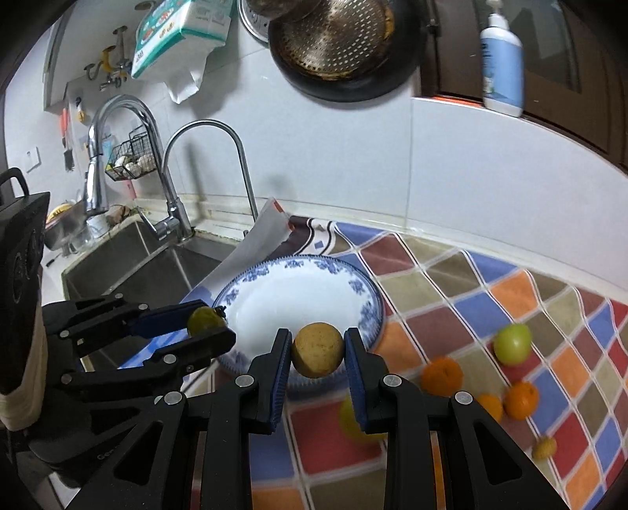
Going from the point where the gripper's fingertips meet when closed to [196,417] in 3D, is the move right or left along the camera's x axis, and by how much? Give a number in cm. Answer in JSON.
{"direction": "left", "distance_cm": 3.9}

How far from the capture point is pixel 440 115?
0.780 feet

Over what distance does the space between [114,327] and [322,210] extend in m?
0.369

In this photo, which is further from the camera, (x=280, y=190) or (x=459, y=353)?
(x=280, y=190)

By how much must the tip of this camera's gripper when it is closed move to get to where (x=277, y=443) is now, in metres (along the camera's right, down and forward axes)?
(-0.038, 0.121, 0.046)

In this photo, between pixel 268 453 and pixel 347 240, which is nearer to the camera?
pixel 268 453

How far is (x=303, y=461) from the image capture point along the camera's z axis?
16.1 centimetres

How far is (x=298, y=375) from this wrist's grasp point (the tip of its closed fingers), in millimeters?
117

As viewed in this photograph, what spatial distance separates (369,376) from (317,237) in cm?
36.1

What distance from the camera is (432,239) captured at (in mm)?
334

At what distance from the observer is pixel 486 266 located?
0.293m

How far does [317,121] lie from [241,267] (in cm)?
25.8

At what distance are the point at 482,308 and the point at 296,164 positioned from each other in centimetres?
37.2

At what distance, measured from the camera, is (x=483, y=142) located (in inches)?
8.97

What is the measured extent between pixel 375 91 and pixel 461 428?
34.6 centimetres

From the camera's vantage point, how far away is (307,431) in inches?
7.25

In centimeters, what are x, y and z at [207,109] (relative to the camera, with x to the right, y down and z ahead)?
(-23.3, -34.0, 39.4)

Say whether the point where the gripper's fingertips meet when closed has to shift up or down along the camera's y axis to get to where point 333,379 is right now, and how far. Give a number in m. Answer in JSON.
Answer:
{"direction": "down", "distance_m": 0.071}

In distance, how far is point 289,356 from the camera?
0.332 feet

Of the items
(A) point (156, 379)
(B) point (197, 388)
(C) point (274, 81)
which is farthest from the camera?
(C) point (274, 81)

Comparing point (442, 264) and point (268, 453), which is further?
point (442, 264)

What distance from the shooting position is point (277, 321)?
0.292 meters

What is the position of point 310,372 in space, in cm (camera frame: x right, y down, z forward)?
(-0.3, 4.8, 10.5)

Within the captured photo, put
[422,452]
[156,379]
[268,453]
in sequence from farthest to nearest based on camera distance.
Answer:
1. [268,453]
2. [156,379]
3. [422,452]

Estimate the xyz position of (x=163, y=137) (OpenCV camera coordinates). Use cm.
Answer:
(-43.3, -37.0, 50.5)

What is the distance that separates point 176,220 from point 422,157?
20.67 inches

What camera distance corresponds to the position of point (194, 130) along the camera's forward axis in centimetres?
44.5
